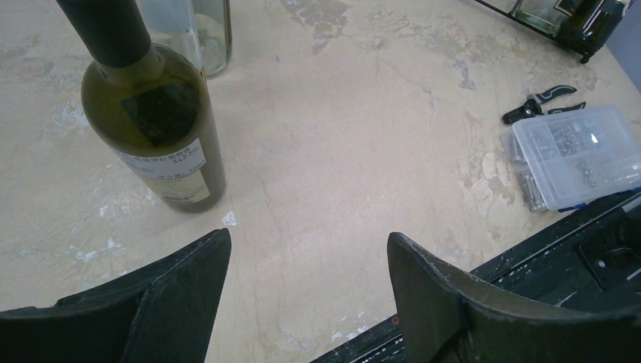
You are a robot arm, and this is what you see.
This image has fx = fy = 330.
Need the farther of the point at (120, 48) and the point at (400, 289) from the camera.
the point at (120, 48)
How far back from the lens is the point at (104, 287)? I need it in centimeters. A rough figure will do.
8 cm
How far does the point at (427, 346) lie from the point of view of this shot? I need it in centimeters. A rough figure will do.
9 cm
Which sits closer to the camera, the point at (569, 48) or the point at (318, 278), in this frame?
the point at (318, 278)
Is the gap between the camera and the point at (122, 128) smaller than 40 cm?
yes
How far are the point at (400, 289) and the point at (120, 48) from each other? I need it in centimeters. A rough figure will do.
16 cm
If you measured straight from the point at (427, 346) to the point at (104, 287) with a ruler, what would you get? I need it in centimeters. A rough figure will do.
9 cm
